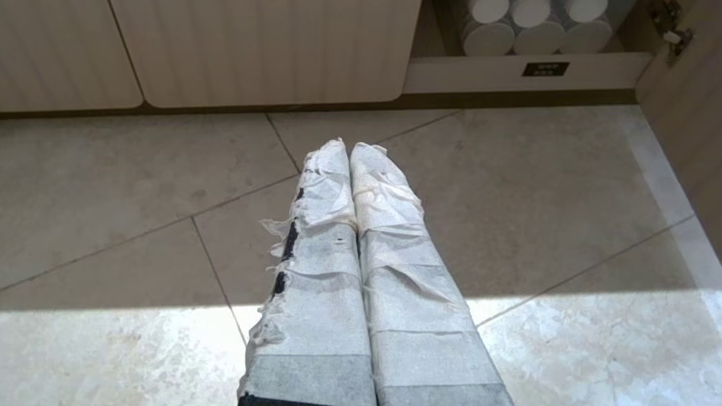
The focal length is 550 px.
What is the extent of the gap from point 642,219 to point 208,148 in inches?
28.38

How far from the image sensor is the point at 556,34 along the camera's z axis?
933mm

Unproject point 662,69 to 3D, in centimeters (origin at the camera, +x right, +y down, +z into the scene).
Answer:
(47.9, -21.4, 92.6)

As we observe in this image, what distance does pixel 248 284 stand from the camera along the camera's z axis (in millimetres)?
800

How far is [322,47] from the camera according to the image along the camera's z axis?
82.2cm

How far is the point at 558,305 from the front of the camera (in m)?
0.826

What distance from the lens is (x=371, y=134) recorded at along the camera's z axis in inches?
37.86

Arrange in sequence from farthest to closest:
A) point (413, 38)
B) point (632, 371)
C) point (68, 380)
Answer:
point (413, 38)
point (632, 371)
point (68, 380)

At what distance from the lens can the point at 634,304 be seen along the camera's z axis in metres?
0.836

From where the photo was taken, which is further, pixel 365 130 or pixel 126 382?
pixel 365 130

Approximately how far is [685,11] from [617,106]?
218mm

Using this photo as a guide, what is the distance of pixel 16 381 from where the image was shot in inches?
27.25

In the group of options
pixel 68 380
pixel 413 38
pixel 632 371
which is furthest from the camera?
pixel 413 38

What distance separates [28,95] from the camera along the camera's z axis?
838 mm

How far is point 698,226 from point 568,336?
30.6 cm

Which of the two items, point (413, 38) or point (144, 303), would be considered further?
point (413, 38)

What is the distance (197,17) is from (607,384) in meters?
0.752

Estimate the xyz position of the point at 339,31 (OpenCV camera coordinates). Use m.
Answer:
(-0.034, -0.251, 0.799)

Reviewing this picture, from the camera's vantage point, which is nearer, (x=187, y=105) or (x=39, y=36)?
(x=39, y=36)

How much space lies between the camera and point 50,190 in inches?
33.48

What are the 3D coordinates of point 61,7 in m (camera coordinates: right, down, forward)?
(-0.408, -0.268, 0.701)

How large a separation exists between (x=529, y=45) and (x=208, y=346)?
0.707 meters

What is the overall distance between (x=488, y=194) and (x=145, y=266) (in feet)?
1.828
